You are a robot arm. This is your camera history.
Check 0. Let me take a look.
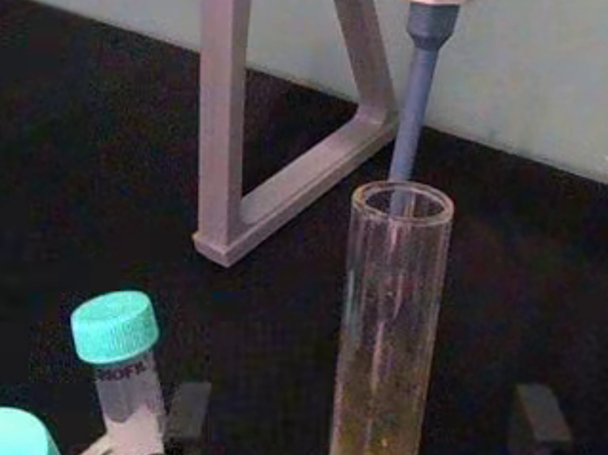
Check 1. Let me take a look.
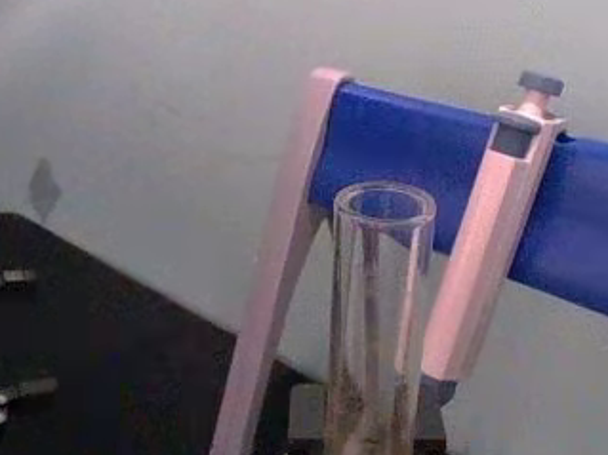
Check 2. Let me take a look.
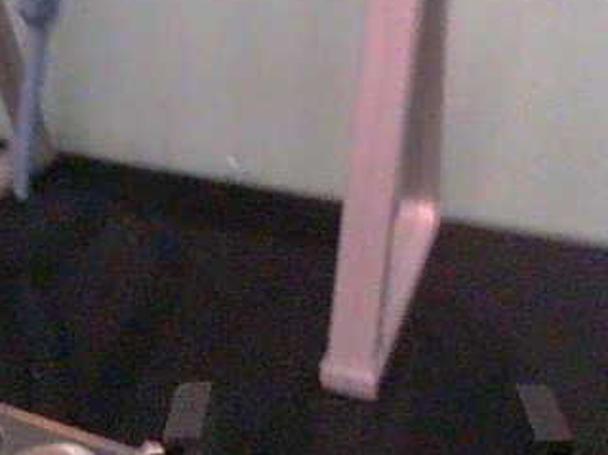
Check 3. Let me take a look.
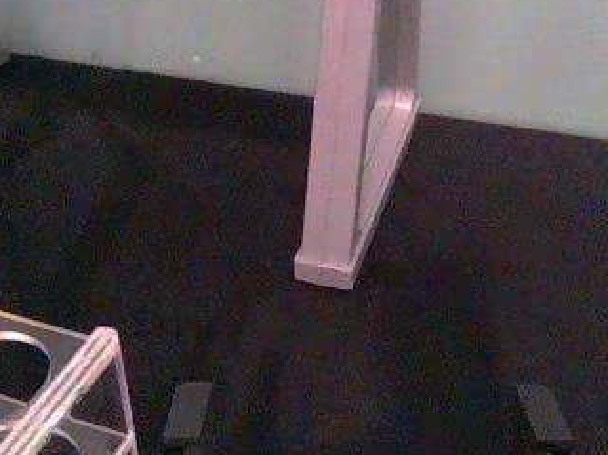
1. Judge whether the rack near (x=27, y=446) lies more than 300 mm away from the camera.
no
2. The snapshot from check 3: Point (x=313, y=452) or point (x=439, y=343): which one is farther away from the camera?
point (x=439, y=343)
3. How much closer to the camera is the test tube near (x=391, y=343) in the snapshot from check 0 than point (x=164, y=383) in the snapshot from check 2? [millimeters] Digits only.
220
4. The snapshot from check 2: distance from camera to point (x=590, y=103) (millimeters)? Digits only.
419
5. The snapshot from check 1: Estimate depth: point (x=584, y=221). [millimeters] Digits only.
309
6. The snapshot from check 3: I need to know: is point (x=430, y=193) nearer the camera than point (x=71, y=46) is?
yes
